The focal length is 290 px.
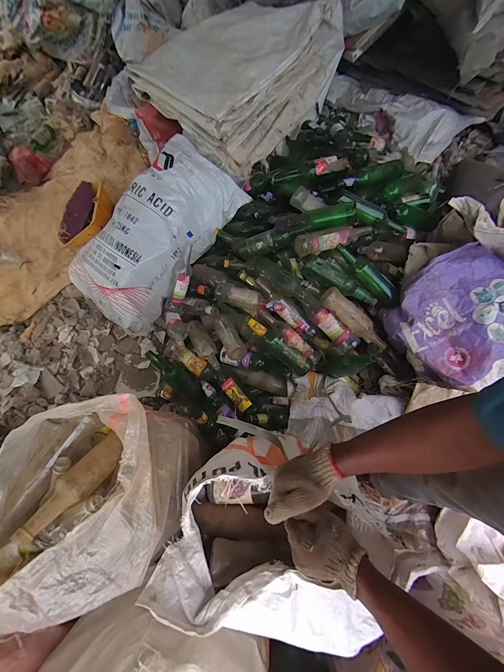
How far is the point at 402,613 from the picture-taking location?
1.123 ft

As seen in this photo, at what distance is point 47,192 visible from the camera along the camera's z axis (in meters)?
1.385

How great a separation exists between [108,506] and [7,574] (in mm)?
180

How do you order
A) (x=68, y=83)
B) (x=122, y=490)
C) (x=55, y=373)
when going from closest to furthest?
(x=122, y=490) < (x=55, y=373) < (x=68, y=83)

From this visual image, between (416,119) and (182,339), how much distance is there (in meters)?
1.392

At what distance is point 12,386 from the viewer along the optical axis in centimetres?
115.0

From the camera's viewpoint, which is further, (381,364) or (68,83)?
(68,83)

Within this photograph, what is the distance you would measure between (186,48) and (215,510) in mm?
1496

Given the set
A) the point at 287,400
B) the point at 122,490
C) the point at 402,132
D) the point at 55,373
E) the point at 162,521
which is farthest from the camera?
the point at 402,132

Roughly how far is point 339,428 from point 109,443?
66.5 centimetres

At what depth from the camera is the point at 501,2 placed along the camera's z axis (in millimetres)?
848

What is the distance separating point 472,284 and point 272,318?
24.48 inches

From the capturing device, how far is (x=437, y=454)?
379 mm

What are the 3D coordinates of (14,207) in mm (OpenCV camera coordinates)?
(-1139, -616, 1372)

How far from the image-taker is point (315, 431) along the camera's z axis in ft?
3.062

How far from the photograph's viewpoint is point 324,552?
0.407 metres

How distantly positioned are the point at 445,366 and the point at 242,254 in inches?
29.82

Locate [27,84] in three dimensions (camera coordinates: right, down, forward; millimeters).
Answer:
(-1226, -1375, 1568)

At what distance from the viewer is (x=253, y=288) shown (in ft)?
3.515

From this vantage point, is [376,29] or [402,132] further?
[402,132]

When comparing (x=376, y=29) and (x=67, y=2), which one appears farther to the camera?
(x=67, y=2)

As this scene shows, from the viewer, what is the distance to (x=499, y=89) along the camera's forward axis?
119.5 centimetres

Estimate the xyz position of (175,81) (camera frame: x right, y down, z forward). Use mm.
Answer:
(-266, -893, 1003)
